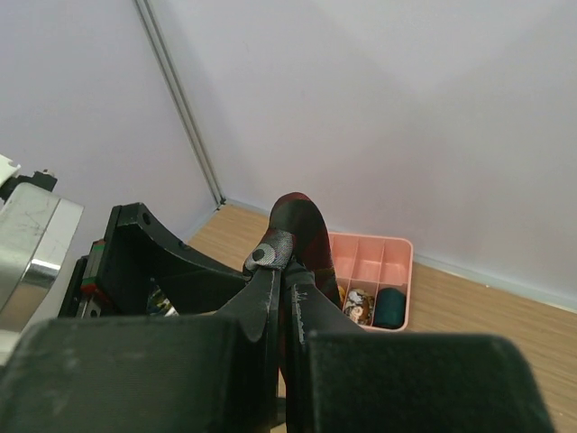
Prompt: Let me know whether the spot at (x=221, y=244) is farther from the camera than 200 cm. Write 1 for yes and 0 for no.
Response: 0

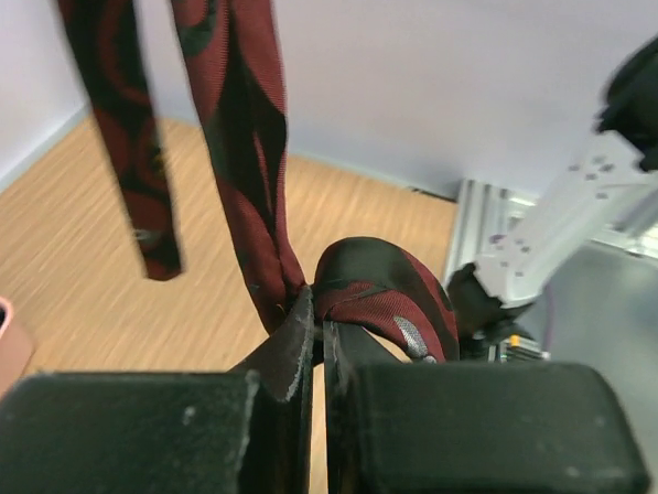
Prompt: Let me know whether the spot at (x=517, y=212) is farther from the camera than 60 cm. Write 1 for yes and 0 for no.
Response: 1

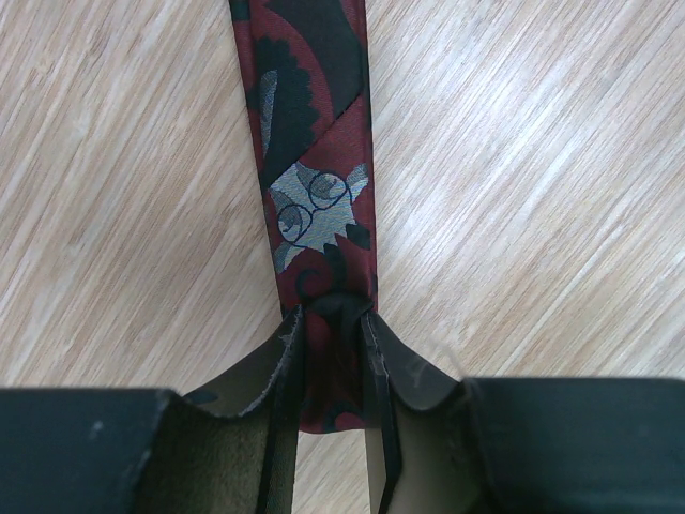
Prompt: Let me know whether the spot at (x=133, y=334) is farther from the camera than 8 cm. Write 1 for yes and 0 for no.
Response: 1

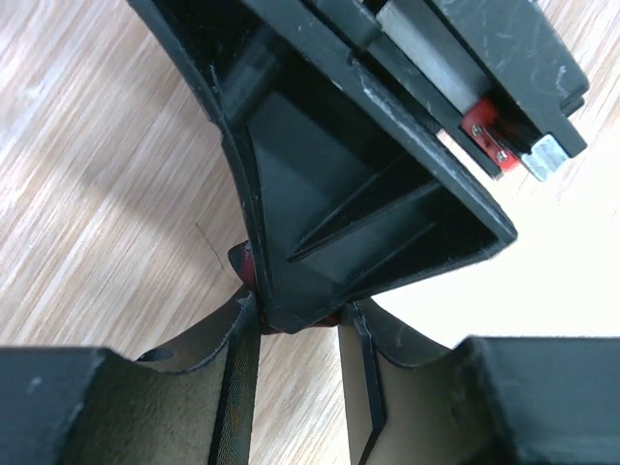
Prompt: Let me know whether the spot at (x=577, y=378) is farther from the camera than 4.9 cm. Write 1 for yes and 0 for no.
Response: 0

